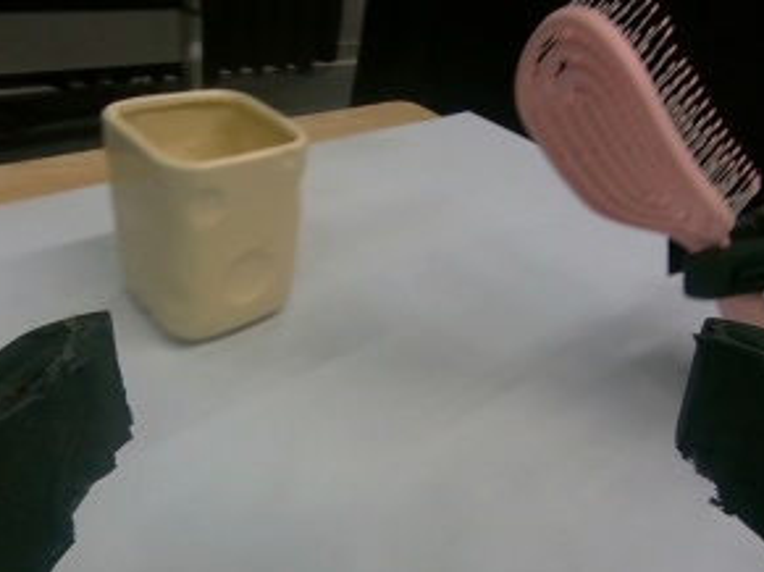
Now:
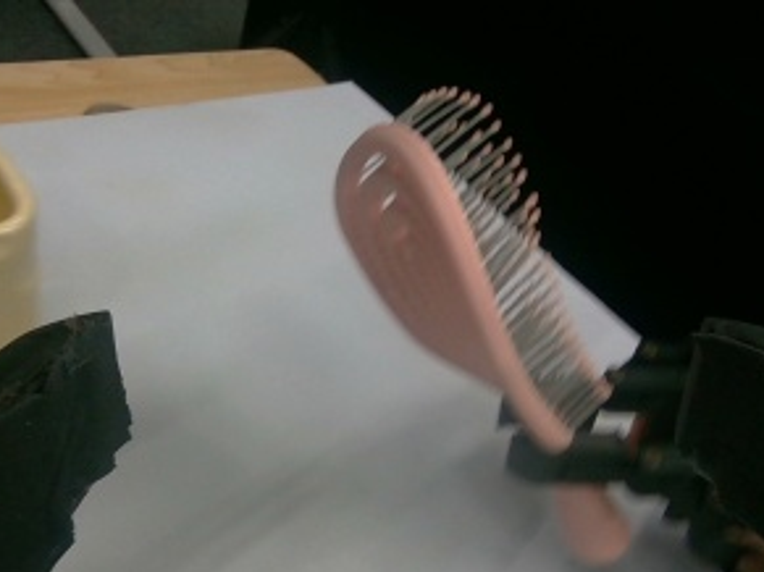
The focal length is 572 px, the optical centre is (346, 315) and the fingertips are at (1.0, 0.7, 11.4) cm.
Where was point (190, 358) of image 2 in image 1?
[390, 296]
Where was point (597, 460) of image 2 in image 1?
[762, 262]
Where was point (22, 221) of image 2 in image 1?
[302, 142]
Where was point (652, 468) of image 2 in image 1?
out of view
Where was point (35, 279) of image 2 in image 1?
[301, 199]
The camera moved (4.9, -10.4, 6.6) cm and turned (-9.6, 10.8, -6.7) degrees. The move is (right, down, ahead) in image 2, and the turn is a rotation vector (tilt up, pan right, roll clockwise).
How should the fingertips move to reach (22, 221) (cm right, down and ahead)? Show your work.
Match in image 1: (302, 142)
Lens distortion: small
With the camera's turn undone = (302, 142) rotated by (9.6, -10.8, 6.7) degrees = (212, 12)
Parallax in y = 12 - 221 = -209 px
Pixels from centre = 12 - 315 = -303 px
Depth = (focal length · move down - pixels from centre · move ahead) / parallax = (572 · (-10.4) - (-303) · 6.6) / (-209) = (-5948.8 - (-1999.8)) / (-209) = -3949 / (-209) = 18.9 cm
Right of the camera = (x - centre x) · depth / focal length = (22 - 346) · 18.9 / 572 = -10.7 cm
Down from the camera = (y - centre y) · depth / focal length = (221 - 315) · 18.9 / 572 = -3.1 cm
Offset = (right, down, depth) - fingertips = (-10.7, -3.1, 18.9) - (1.0, 0.7, 11.4) = (-11.7, -3.8, 7.5) cm
If I closed now, would that point be between the fingertips? no
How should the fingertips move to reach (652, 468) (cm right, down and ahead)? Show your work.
Match in image 1: out of view, so can't triangulate
Depth ≈ 19.7 cm
Right of the camera = (x - centre x) · depth / focal length = (652 - 346) · 19.7 / 572 = 10.5 cm
Down from the camera = (y - centre y) · depth / focal length = (468 - 315) · 19.7 / 572 = 5.3 cm
Offset = (right, down, depth) - fingertips = (10.5, 5.3, 19.7) - (1.0, 0.7, 11.4) = (9.5, 4.6, 8.3) cm
If I closed now, would that point be between the fingertips? no
